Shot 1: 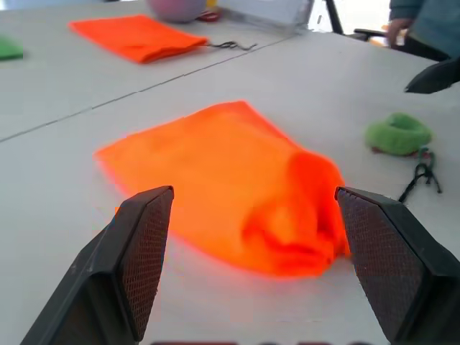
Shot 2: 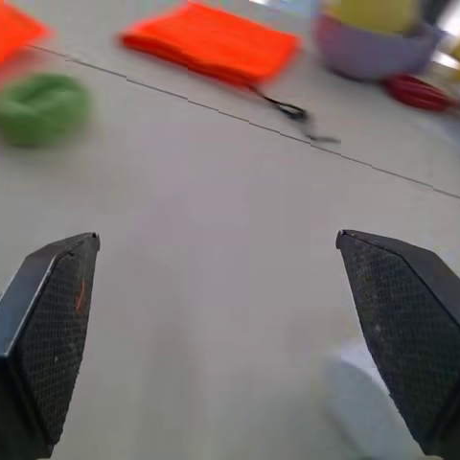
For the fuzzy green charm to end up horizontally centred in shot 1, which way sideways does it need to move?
left

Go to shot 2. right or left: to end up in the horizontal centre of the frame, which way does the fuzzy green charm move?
right

